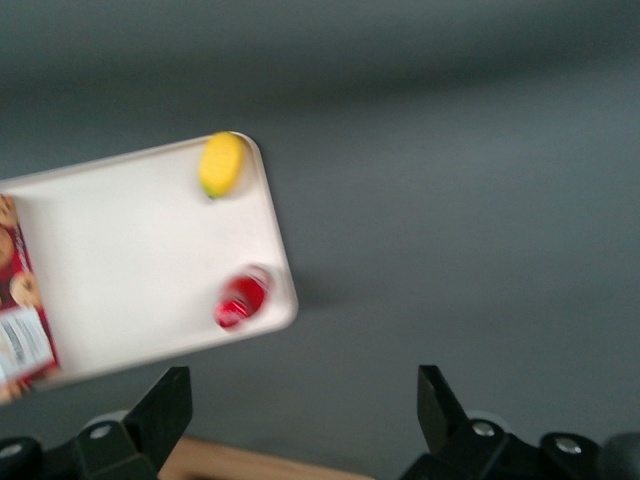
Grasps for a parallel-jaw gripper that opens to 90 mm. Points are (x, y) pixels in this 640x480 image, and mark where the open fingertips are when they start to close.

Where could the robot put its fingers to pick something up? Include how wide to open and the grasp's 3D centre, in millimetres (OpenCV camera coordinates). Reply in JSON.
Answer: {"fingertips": [[197, 157], [248, 180]], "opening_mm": 67, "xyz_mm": [-126, -89, 477]}

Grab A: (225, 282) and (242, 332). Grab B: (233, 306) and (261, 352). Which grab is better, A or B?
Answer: A

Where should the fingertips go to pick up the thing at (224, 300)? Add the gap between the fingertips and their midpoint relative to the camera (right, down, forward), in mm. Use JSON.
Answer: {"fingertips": [[231, 279], [256, 327]], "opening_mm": 61, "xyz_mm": [-89, 70, 427]}

